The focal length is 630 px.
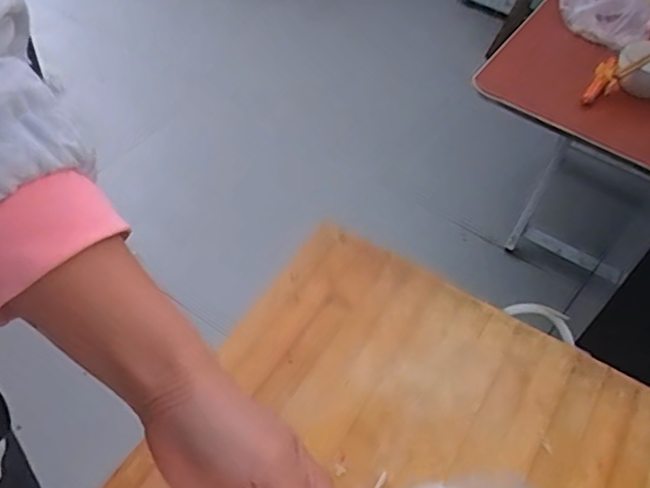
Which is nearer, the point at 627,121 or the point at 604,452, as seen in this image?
the point at 604,452

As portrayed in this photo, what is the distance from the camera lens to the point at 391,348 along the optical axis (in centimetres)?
44.2

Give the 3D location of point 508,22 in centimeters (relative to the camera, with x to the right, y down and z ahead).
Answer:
(61.2, -73.7, 209.4)

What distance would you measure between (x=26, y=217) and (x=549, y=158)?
1.652 m

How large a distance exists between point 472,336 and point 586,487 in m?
0.120

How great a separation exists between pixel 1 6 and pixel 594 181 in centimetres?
159.8

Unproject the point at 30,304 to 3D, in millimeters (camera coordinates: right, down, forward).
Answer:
(-132, 27, 280)

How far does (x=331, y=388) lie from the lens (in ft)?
1.406

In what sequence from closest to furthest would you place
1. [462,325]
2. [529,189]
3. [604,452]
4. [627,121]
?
[604,452], [462,325], [627,121], [529,189]

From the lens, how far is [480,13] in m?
2.205

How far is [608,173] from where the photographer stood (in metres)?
1.592

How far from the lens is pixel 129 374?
0.280m

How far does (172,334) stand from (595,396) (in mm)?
306

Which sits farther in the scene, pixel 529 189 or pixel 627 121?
pixel 529 189

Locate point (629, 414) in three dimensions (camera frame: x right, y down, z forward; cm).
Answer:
(20.7, 11.6, 42.9)

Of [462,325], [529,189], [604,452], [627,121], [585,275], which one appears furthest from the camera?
[529,189]

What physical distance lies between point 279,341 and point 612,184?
138.4 cm

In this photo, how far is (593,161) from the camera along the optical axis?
5.271ft

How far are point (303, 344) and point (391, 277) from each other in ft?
0.295

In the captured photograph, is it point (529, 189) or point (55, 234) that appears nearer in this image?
point (55, 234)

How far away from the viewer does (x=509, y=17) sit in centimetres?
207.6

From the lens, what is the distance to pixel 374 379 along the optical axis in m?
0.431

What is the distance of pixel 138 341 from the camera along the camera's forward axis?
0.276 metres
